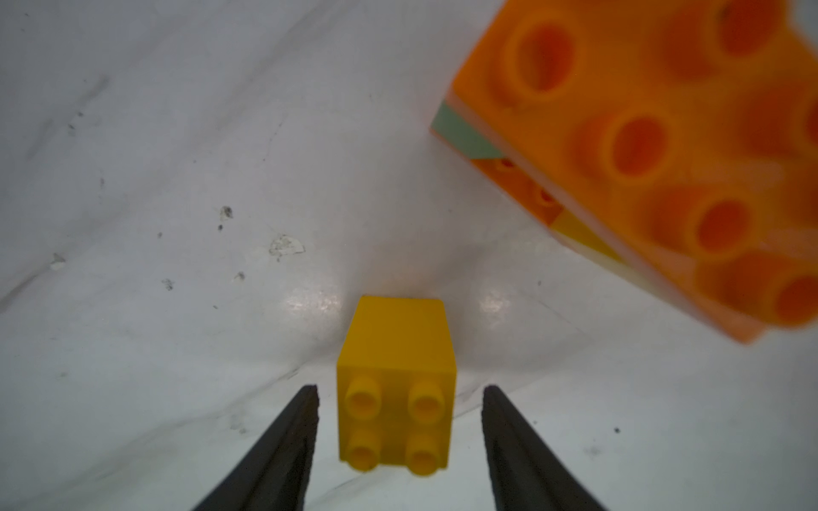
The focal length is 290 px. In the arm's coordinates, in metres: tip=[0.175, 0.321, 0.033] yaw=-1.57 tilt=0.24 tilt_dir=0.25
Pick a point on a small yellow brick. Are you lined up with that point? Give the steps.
Small yellow brick: pixel (396, 385)
Going straight down, the gripper lands at: (401, 408)
Gap right in the image ≈ 0.000 m
Gap up in the image ≈ 0.022 m
Image right, in the arm's axes = (cos(yaw), sin(yaw)) = (cos(-1.57), sin(-1.57)) = (0.001, -1.000)
Image up, in the arm's axes = (-sin(yaw), cos(yaw)) = (1.000, 0.001)
Move = gap right * image right + gap up * image up = 0.000 * (0.001, -1.000) + 0.022 * (1.000, 0.001) = (0.022, 0.000) m
New position = tip + move = (0.175, 0.321) + (0.022, 0.000) = (0.197, 0.321) m
Distance to move = sqrt(0.022^2 + 0.000^2) = 0.022 m
Lined up (within 0.02 m)? 0.022 >= 0.02, so no
